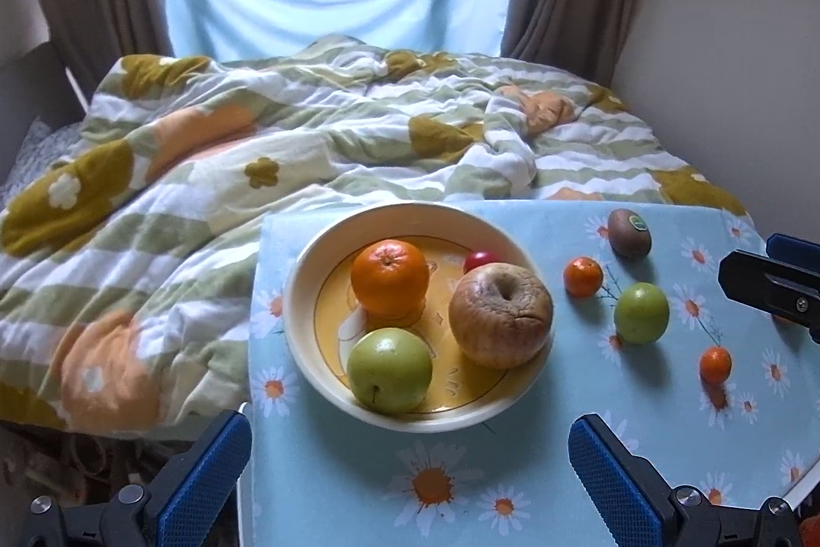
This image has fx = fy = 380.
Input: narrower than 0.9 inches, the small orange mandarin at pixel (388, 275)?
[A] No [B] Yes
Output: [A]
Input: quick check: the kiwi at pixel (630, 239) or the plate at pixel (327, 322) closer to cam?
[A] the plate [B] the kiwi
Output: [A]
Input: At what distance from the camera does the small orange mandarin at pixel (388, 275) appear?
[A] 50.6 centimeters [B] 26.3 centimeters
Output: [B]
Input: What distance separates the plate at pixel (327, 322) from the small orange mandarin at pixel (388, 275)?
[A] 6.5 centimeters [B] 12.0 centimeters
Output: [A]
